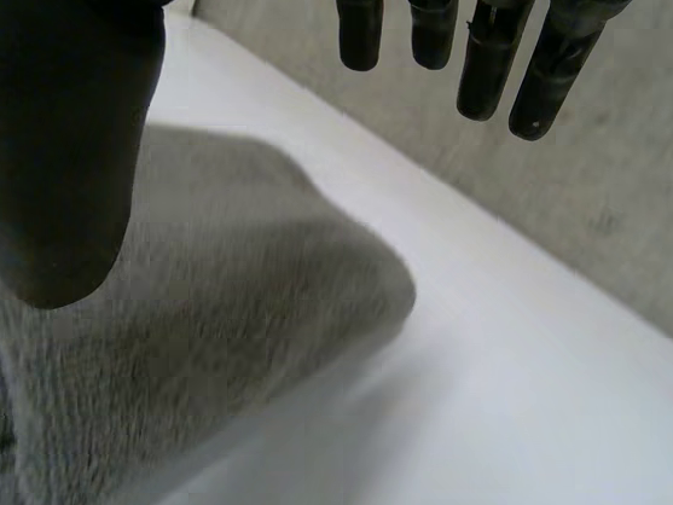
- the depth at the spot at (x=215, y=12)?
(A) 0.46 metres (B) 0.25 metres (C) 0.85 metres (D) 1.56 metres
- (C) 0.85 metres
- From where this photo was taken, how far away is the spot at (x=404, y=222)?
(A) 0.24 metres (B) 0.49 metres
- (B) 0.49 metres
- Looking at this photo, would you say the spot at (x=289, y=79) is nearer to the camera than the spot at (x=446, y=219)?
(A) Yes (B) No
- (B) No
- What is the true 3D distance from the spot at (x=215, y=115) to the spot at (x=404, y=222)?
(A) 0.14 metres (B) 0.65 metres (C) 0.40 metres (D) 0.24 metres
- (D) 0.24 metres
